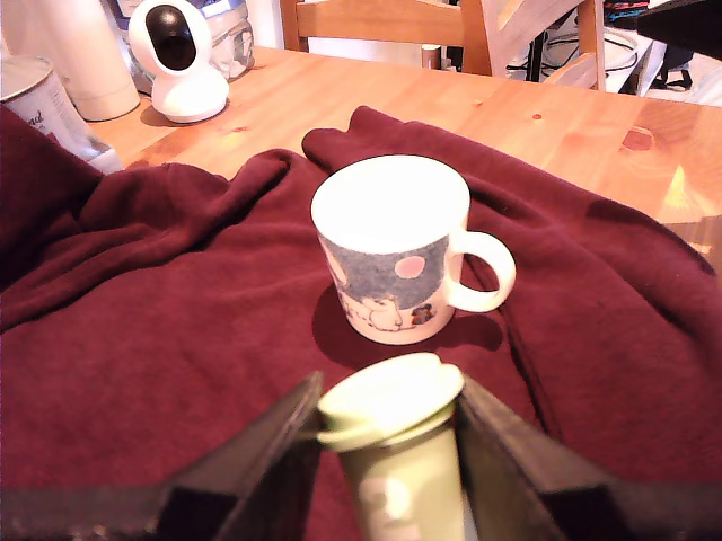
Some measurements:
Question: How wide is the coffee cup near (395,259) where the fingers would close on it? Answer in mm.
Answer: 77 mm

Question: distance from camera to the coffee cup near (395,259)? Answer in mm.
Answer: 243 mm

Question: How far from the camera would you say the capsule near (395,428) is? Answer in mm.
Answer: 102 mm

